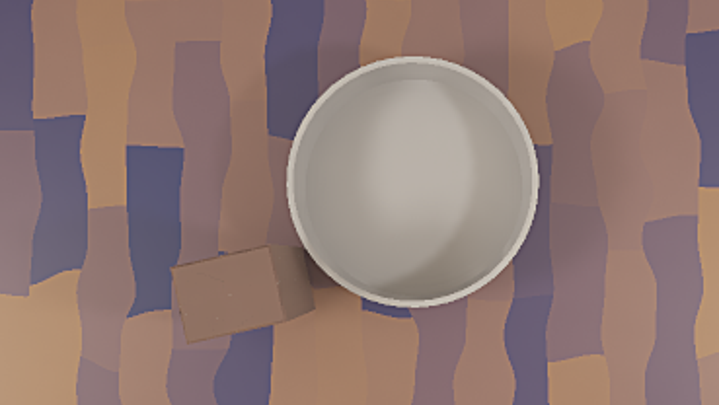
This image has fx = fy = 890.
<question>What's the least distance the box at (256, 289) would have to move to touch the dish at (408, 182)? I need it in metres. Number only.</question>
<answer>0.005</answer>
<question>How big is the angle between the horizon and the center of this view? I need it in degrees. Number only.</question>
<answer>84</answer>
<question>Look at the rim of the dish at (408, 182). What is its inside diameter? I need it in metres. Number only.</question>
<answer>0.089</answer>
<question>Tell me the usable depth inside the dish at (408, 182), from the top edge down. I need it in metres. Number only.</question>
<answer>0.027</answer>
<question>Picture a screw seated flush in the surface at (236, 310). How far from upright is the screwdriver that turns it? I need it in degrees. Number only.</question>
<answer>0</answer>
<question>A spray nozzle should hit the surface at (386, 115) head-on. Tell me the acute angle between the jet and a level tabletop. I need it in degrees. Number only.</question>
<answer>90</answer>
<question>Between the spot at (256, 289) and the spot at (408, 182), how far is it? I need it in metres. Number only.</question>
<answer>0.091</answer>
